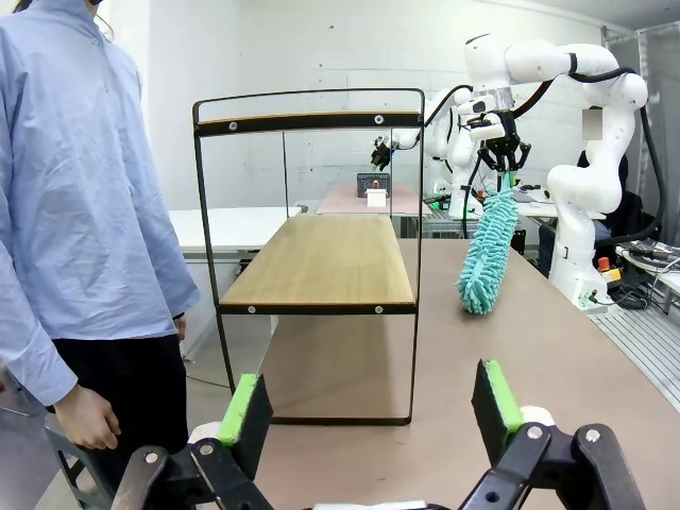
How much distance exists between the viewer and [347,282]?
426 mm

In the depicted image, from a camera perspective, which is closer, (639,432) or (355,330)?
(639,432)

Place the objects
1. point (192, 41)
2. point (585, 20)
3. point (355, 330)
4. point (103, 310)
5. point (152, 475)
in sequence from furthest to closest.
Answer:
point (585, 20) → point (192, 41) → point (355, 330) → point (103, 310) → point (152, 475)

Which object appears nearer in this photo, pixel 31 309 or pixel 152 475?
pixel 152 475

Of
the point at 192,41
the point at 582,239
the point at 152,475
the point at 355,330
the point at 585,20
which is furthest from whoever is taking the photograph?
the point at 585,20

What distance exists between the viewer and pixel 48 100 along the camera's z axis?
0.37 m

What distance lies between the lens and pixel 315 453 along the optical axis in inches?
15.12

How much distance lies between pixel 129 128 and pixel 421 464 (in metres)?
0.64

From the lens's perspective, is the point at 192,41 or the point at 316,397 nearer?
the point at 316,397

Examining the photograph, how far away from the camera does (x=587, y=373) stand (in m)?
0.49

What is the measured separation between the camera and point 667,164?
2.50 meters

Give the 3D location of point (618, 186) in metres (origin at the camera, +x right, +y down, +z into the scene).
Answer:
(0.732, -0.196, 0.813)

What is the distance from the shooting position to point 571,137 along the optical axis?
10.981 ft

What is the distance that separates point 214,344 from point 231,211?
1.07 metres

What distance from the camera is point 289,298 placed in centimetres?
38.8

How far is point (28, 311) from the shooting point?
36.0cm

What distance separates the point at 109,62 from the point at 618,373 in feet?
3.14

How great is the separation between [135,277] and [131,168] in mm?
185

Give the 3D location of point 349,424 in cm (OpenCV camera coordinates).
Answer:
(1.0, 19.3, 42.8)

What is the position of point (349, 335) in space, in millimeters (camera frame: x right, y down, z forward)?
(14, 124, 634)

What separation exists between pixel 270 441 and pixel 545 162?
3.92 metres

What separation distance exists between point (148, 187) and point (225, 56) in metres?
2.67

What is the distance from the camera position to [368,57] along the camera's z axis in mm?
3256
